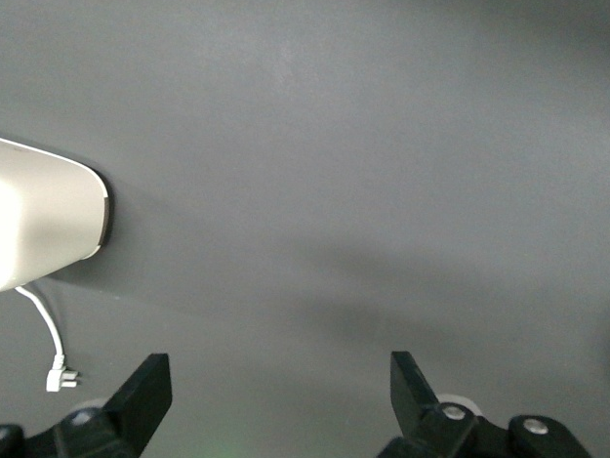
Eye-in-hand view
Question: How much more distant from the viewpoint is the point at [515, 407] than the point at [41, 229]? (Unit: millimetres)
Answer: 145 mm.

Question: Depth of the point at [395, 306] from the viewer? (Unit: millimetres)
Answer: 524 mm.

Question: camera to the point at [526, 375] distance pls
(Unit: millimetres)
Answer: 531 mm.

Question: Say the depth of the point at [496, 193]. (Unit: millimetres)
Answer: 478 mm.

